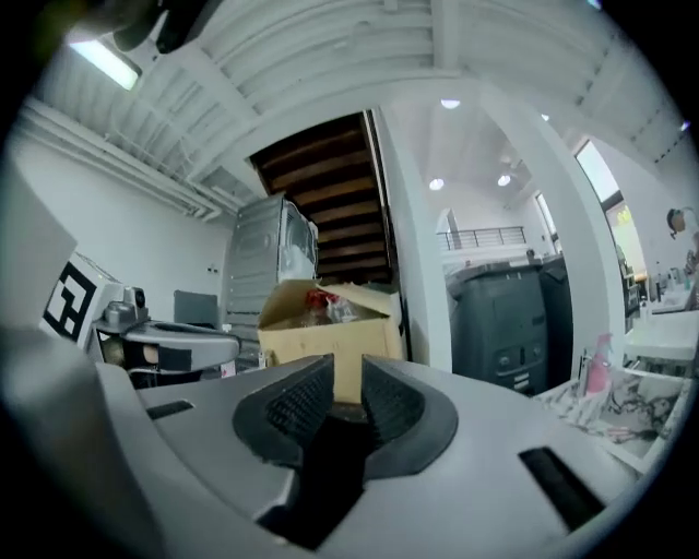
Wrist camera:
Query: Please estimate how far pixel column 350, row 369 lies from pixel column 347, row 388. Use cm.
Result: Around 7.2 centimetres.
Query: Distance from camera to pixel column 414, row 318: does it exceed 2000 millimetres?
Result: No.
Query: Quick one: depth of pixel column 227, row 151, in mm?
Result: Around 1158 millimetres.
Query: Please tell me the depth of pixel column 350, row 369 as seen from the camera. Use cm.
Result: Around 48.0 centimetres.
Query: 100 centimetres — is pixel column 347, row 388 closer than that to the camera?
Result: Yes.
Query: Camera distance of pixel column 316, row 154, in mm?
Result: Around 1439 millimetres.
